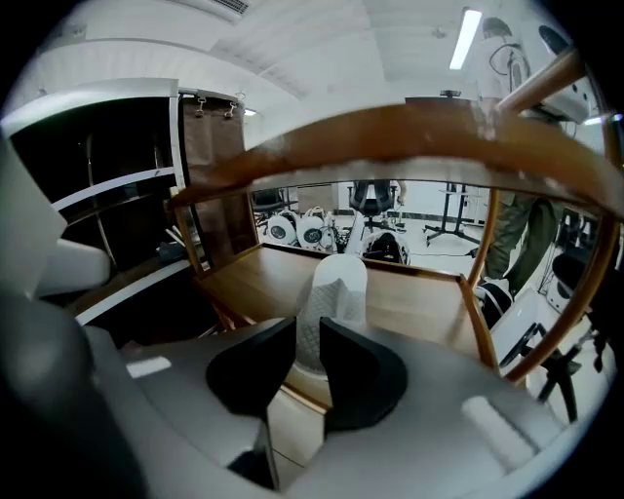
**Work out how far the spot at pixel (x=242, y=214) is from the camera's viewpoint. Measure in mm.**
Roughly 596 millimeters from the viewpoint.

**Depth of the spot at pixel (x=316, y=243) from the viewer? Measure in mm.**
Around 1419 millimeters.

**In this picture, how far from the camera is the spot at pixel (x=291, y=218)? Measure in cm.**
It's 180.6 centimeters away.

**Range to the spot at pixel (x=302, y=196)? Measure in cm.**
The spot at pixel (x=302, y=196) sits about 308.0 centimeters away.

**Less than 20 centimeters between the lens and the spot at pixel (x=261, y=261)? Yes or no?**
No.

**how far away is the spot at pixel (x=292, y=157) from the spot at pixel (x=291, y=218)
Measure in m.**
1.782 meters or so.

